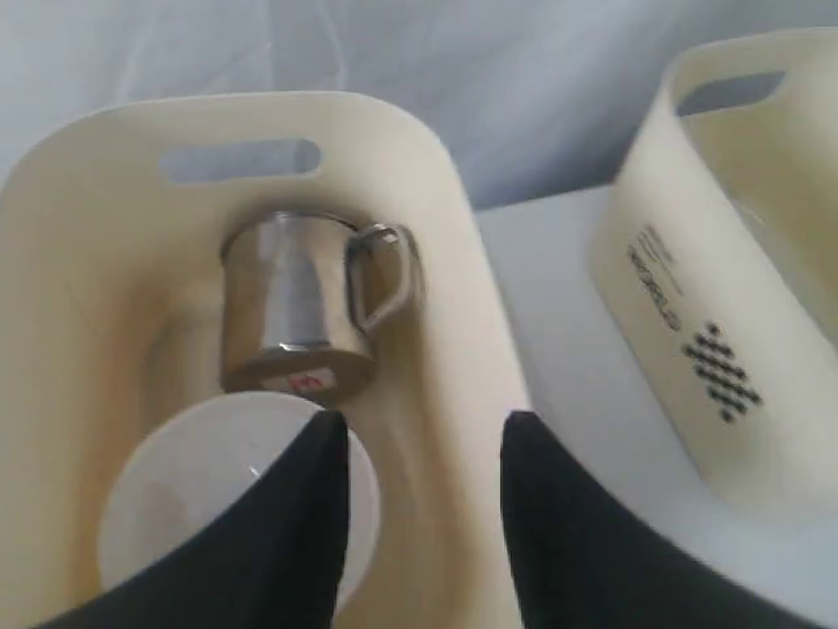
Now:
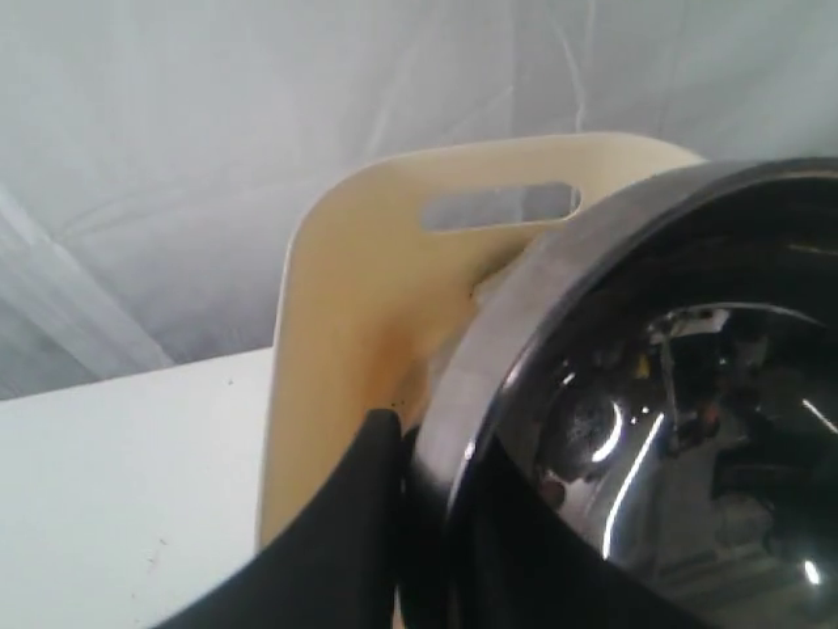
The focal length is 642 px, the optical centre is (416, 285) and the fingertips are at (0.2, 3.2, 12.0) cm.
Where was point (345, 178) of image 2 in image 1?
[63, 127]
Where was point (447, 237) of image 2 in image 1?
[194, 189]
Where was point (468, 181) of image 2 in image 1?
[210, 132]
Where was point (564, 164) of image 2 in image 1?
[306, 119]
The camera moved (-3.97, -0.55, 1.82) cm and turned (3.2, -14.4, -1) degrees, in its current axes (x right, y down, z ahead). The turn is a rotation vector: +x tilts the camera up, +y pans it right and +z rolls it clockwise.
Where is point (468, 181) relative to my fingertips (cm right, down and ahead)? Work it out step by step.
In image 1: (210, 132)
Lens distortion: small
With the camera's turn undone = (210, 132) rotated by (-3.2, 14.4, 1) degrees = (382, 174)
Disparity in x = 382 - 468 = -86 px
Pixels from centre = 382 - 416 = -34 px
Depth = (focal length · move right - pixels from centre · move ahead) / disparity = (642 · (-3.97) - (-34) · 1.82) / (-86) = (-2548.74 - (-61.88)) / (-86) = -2486.86 / (-86) = 28.9 cm
Right of the camera = (x - centre x) · depth / focal length = (468 - 416) · 28.9 / 642 = 2.3 cm
Down from the camera = (y - centre y) · depth / focal length = (181 - 285) · 28.9 / 642 = -4.7 cm
Offset = (right, down, depth) - fingertips = (2.3, -4.7, 28.9) - (0.2, 3.2, 12.0) = (2.1, -7.9, 16.9) cm
Would the fingertips close on that exact spot? no
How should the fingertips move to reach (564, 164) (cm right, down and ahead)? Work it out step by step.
In image 1: (306, 119)
Lens distortion: small
With the camera's turn undone = (306, 119) rotated by (-3.2, 14.4, 1) degrees = (471, 158)
Disparity in x = 471 - 564 = -93 px
Pixels from centre = 471 - 416 = 55 px
Depth = (focal length · move right - pixels from centre · move ahead) / disparity = (642 · (-3.97) - 55 · 1.82) / (-93) = (-2548.74 - 100.1) / (-93) = -2648.84 / (-93) = 28.5 cm
Right of the camera = (x - centre x) · depth / focal length = (564 - 416) · 28.5 / 642 = 6.6 cm
Down from the camera = (y - centre y) · depth / focal length = (164 - 285) · 28.5 / 642 = -5.4 cm
Offset = (right, down, depth) - fingertips = (6.6, -5.4, 28.5) - (0.2, 3.2, 12.0) = (6.4, -8.6, 16.5) cm
Would the fingertips close on that exact spot? no
